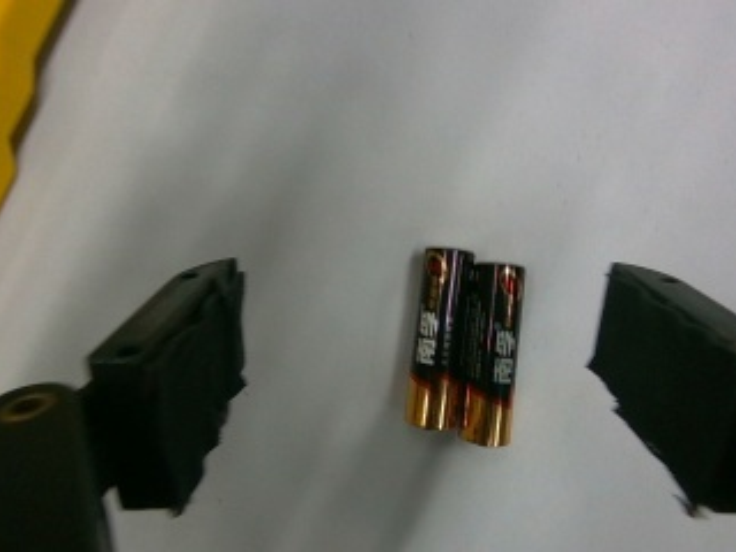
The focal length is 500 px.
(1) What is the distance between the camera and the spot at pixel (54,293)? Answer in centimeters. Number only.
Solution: 15.5
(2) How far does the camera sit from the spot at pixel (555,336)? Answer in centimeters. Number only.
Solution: 14.4
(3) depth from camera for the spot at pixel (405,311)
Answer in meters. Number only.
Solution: 0.147
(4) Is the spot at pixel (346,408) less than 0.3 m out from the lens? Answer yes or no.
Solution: Yes.
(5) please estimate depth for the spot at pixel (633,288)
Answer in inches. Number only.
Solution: 3.4
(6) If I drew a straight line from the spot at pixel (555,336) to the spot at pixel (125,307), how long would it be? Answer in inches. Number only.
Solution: 5.1
